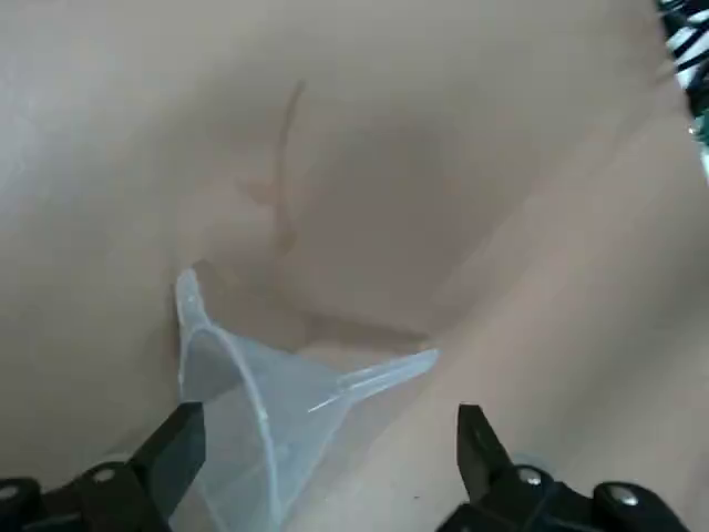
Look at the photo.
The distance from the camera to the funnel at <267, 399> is 0.217 meters.
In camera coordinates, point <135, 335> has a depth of 0.185 meters.
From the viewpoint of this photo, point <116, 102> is 0.160 meters away.
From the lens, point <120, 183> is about 0.168 meters away.
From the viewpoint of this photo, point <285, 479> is 0.235 meters away.
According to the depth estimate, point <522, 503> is 0.086 meters from the camera.
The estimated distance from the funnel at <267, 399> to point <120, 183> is 0.120 meters.
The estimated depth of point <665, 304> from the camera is 0.324 meters.
